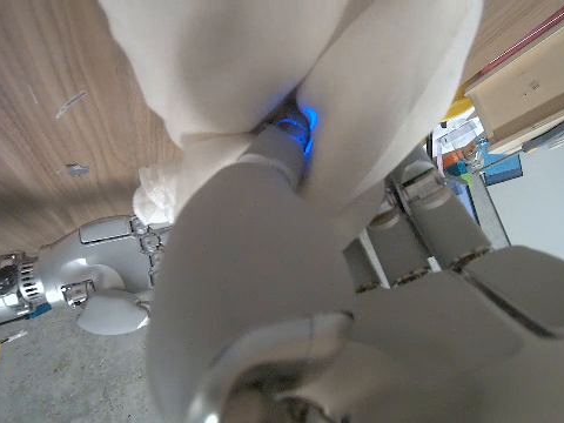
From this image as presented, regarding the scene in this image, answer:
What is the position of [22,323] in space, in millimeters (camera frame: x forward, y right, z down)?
(294, -278, 112)

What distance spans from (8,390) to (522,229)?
2429mm

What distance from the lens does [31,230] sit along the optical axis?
39.2cm

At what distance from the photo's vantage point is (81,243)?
287 millimetres

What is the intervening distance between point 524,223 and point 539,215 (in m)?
0.09

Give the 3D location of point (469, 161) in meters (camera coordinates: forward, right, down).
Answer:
(1.028, 0.768, -0.186)

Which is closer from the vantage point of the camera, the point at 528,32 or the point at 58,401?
the point at 528,32

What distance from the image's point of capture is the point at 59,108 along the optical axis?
0.22m

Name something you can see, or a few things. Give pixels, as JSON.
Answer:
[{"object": "cloth", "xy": [273, 82]}]

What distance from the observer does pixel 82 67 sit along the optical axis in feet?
0.64

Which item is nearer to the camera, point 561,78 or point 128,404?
point 561,78

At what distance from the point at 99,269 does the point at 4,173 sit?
0.382 feet

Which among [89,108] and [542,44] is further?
[542,44]

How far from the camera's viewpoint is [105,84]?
21.0 centimetres

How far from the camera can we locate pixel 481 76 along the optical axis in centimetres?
39.2

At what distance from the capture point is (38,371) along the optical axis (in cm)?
58.5

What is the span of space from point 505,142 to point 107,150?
1.764 feet

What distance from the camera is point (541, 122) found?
352mm
